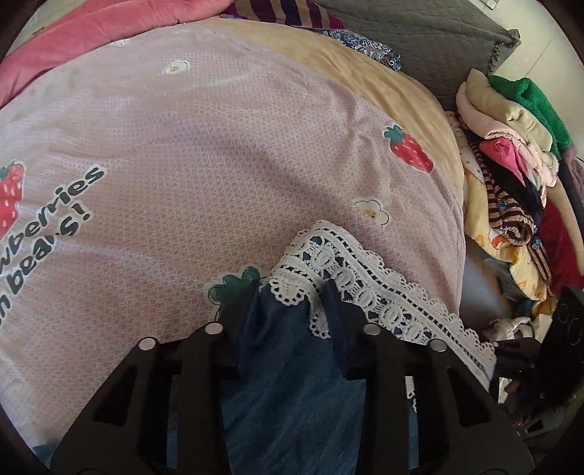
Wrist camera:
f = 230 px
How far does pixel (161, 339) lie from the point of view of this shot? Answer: It's 92 millimeters away.
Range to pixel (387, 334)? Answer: Roughly 72 millimeters.
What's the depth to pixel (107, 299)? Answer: It's about 91 millimeters away.
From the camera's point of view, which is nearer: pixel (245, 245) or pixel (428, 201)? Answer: The closer one is pixel (245, 245).
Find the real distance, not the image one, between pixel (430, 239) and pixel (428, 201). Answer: Approximately 50 millimeters.
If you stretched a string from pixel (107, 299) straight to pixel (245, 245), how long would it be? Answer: Looks like 91 millimeters.
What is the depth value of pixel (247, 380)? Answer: It's 80 millimeters away.
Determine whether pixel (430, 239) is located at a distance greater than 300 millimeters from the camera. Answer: No.
